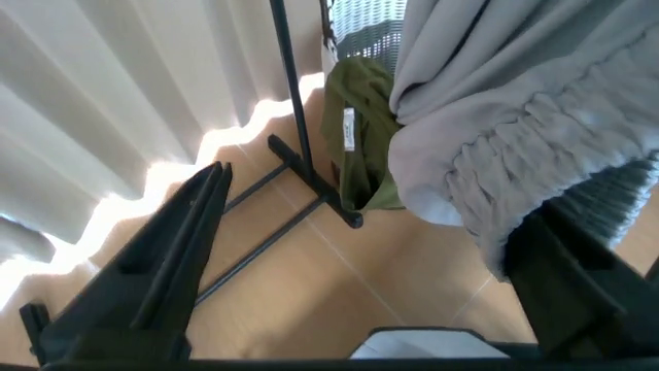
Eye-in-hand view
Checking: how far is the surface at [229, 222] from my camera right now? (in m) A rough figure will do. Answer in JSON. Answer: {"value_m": 0.91}
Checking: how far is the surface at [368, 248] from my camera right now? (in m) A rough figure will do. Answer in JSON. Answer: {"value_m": 0.85}
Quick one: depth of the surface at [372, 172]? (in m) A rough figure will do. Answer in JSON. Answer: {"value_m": 0.56}
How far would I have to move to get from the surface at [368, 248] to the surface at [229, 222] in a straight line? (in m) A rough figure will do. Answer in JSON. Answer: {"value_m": 0.37}
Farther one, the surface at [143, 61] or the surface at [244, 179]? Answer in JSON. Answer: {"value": "surface at [244, 179]"}
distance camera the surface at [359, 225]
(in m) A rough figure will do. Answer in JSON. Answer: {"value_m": 0.88}
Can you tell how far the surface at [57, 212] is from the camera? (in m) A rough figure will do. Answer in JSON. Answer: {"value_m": 0.82}
